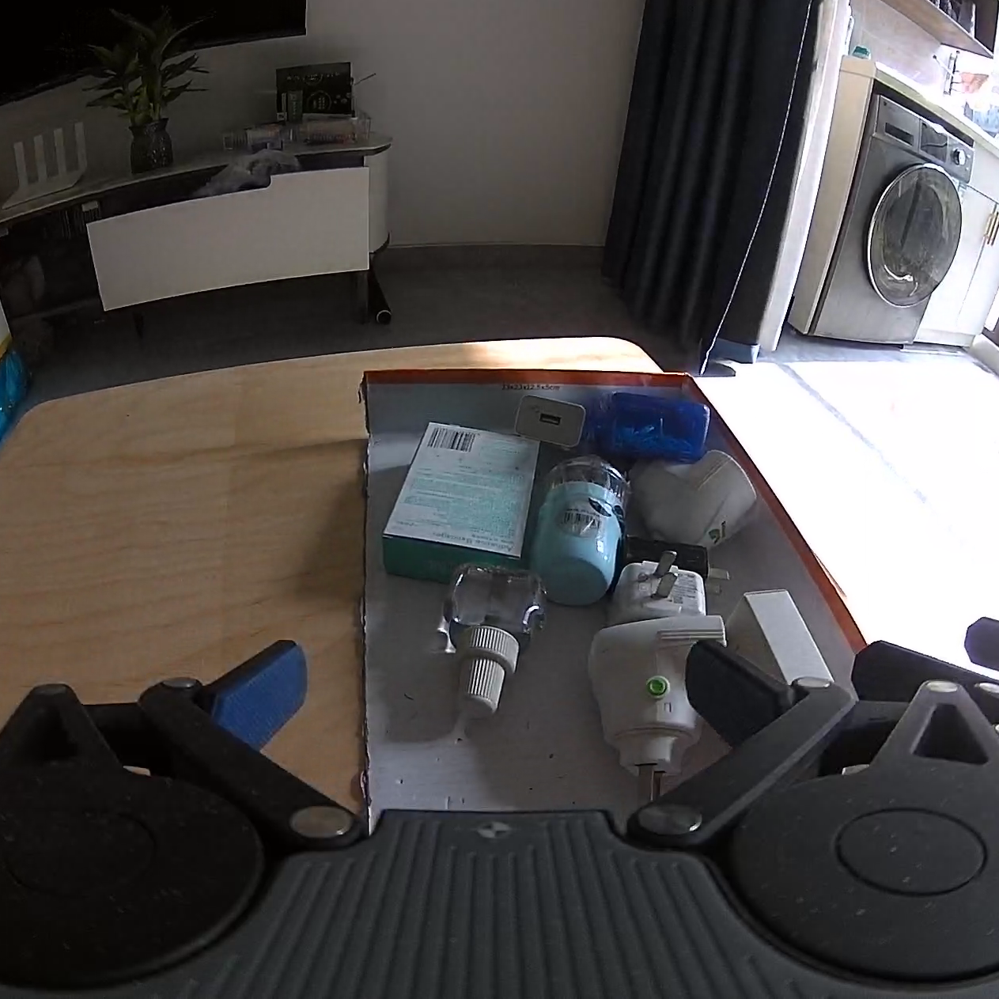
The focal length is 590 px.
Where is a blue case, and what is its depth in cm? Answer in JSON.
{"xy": [650, 424], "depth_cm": 32.9}
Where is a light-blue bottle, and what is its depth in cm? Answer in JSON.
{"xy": [580, 535], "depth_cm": 28.1}
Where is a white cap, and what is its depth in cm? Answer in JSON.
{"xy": [485, 667], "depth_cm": 24.8}
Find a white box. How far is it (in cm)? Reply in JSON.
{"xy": [778, 633], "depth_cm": 22.7}
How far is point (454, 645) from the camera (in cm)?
27.2
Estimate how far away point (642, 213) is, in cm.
132.8
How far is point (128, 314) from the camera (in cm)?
134.4
